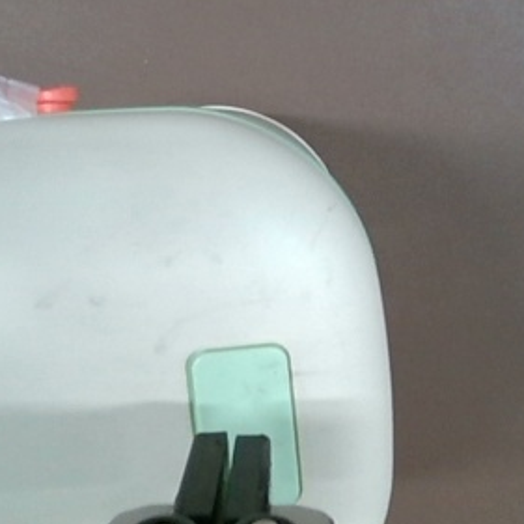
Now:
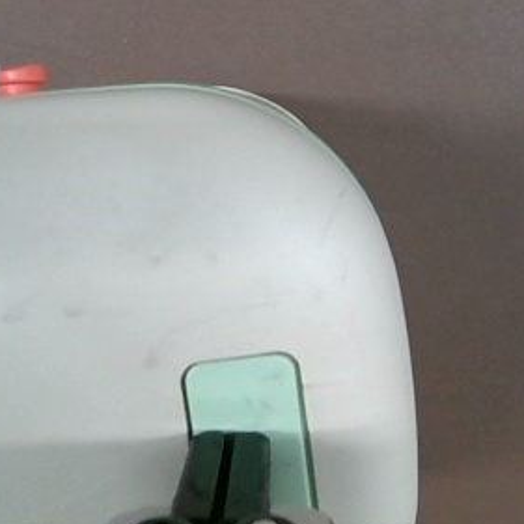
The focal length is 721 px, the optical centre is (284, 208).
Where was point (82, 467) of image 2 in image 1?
[99, 437]
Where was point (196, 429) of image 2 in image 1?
[198, 410]
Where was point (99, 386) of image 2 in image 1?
[116, 367]
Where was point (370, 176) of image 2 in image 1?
[368, 193]
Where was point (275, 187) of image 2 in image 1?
[272, 200]
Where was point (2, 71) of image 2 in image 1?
[41, 92]
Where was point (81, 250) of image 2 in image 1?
[105, 249]
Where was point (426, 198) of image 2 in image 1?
[420, 216]
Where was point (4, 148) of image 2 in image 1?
[43, 160]
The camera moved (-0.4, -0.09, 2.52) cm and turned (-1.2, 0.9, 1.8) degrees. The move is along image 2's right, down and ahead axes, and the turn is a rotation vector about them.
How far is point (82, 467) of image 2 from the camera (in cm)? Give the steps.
Same point in image 1: (99, 437)
Lens distortion: small
Without the rotation = (99, 437) rotated by (1.2, -0.9, -1.8) degrees = (95, 427)
Disparity in y = 427 - 467 = -40 px
Pixels from centre = 427 - 208 = 219 px
Depth = (focal length × move down - pixels from centre × move ahead) / disparity = (721 × (-0.09) - 219 × 2.52) / (-40) = (-64.89 - 551.88) / (-40) = -616.77 / (-40) = 15.4 cm
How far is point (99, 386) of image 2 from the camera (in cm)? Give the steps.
Same point in image 1: (116, 367)
Lens distortion: small
Without the rotation = (116, 367) rotated by (1.2, -0.9, -1.8) degrees = (110, 357)
Disparity in y = 357 - 386 = -29 px
Pixels from centre = 357 - 208 = 149 px
Depth = (focal length × move down - pixels from centre × move ahead) / disparity = (721 × (-0.09) - 149 × 2.52) / (-29) = (-64.89 - 375.48) / (-29) = -440.37 / (-29) = 15.2 cm
